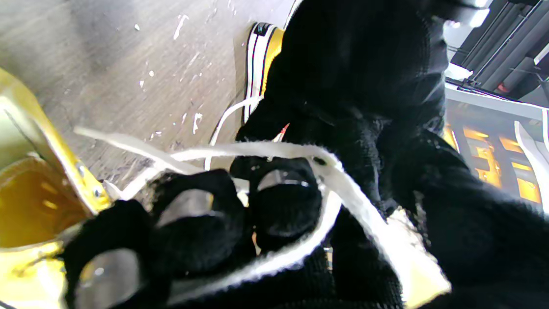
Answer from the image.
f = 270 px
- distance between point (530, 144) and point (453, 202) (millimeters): 634
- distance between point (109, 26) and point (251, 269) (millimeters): 191
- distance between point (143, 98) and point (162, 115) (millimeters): 38
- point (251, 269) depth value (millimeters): 64
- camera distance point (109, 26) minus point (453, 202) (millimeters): 115
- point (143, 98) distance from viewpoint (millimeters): 233
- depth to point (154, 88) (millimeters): 245
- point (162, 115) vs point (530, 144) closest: point (162, 115)
